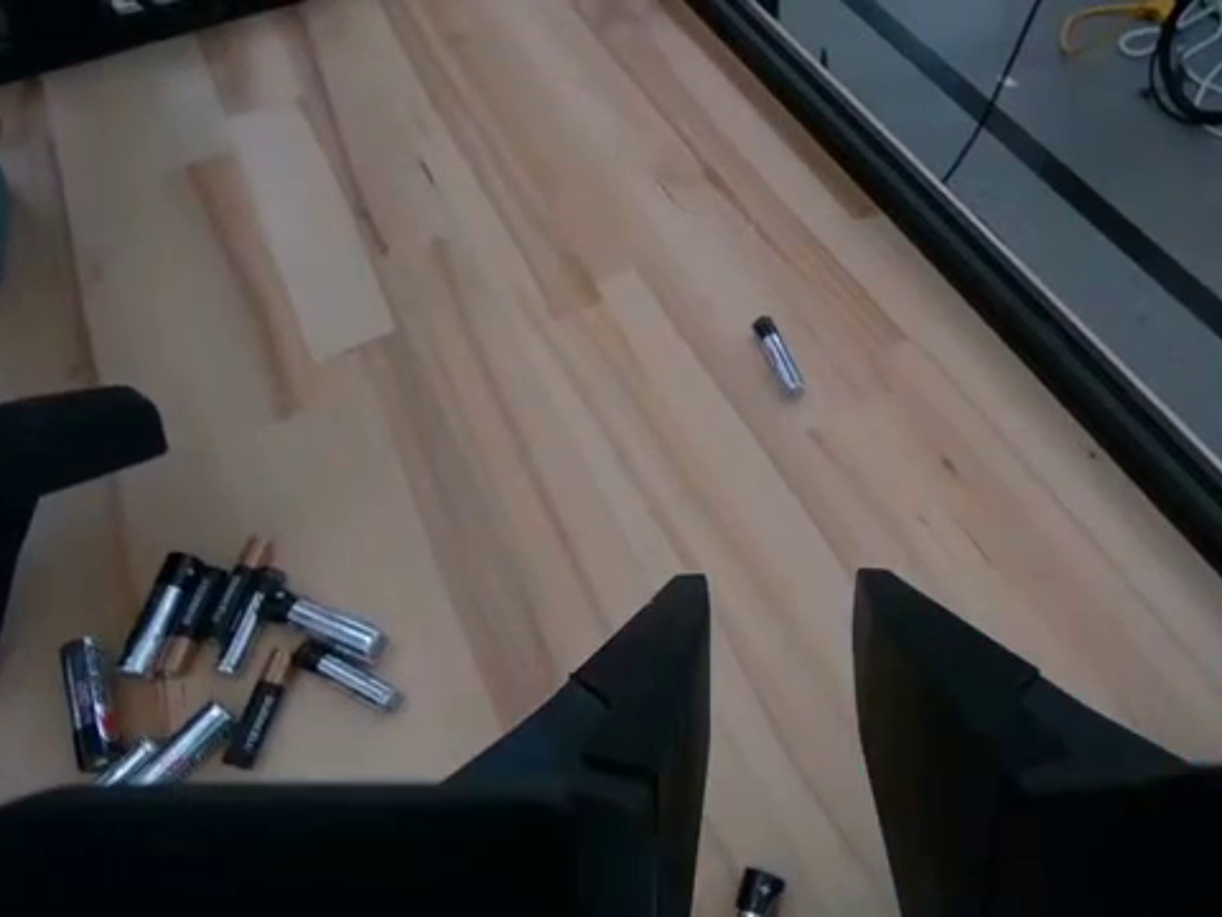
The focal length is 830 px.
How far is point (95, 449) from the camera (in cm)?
26.7
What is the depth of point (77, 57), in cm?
51.6
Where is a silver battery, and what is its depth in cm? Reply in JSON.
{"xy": [337, 627], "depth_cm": 30.9}
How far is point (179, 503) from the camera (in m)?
0.351
